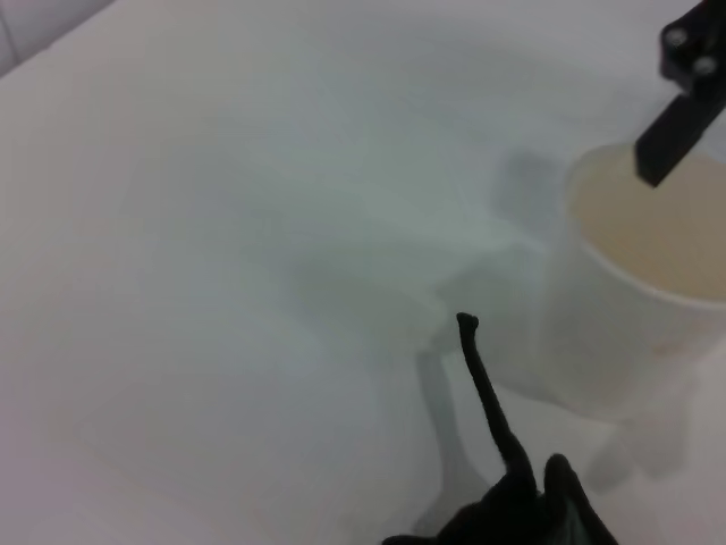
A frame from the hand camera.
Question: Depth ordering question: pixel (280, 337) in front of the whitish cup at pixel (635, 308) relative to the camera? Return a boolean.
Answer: false

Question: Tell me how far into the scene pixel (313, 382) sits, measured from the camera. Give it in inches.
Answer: 10.1

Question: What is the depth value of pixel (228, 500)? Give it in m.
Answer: 0.225

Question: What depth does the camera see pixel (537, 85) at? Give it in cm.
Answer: 39.2

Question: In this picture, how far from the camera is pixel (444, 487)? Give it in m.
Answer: 0.234

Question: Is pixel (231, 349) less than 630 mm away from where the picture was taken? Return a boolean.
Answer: true

